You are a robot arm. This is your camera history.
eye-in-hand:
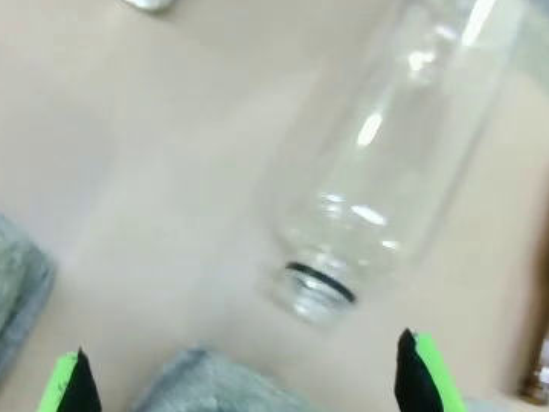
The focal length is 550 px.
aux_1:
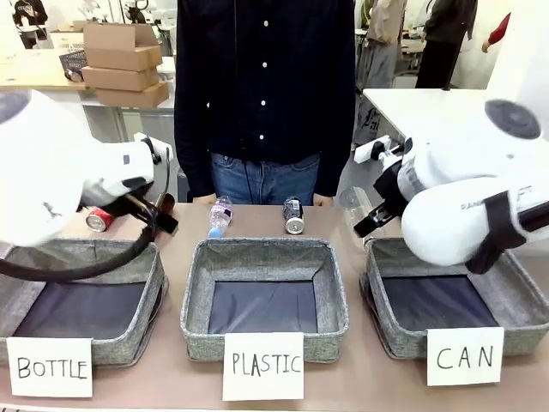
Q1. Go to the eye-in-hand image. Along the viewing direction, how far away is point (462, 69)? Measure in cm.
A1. approx. 28.4 centimeters

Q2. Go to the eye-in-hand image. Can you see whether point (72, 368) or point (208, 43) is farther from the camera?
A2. point (208, 43)

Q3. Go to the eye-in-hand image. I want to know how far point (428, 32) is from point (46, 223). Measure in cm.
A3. approx. 23.4 centimeters

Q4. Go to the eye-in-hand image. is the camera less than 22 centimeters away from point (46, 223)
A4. no

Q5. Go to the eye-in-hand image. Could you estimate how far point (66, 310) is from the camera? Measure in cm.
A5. approx. 28.0 centimeters

